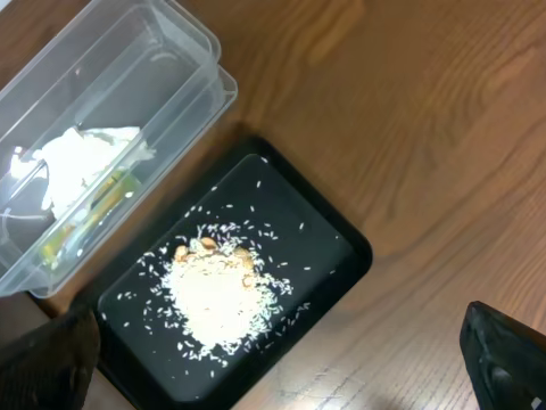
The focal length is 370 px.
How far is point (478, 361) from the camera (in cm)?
8.5
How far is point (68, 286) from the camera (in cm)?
41.0
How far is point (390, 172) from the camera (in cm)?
41.0
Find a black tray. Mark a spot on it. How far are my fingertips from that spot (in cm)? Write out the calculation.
Where the fingertips would meet: pixel (271, 339), depth ≈ 9.5 cm
Black tray: pixel (264, 194), depth ≈ 41.2 cm
Ahead = object depth − fingertip depth = 41.2 − 9.5 = 31.7 cm
Right of the fingertips ≈ -0.8 cm
Down from the fingertips ≈ -4.5 cm
Total distance = √(ahead² + right² + down²) = √(31.7² + (-0.8)² + (-4.5)²) = 32.0 cm
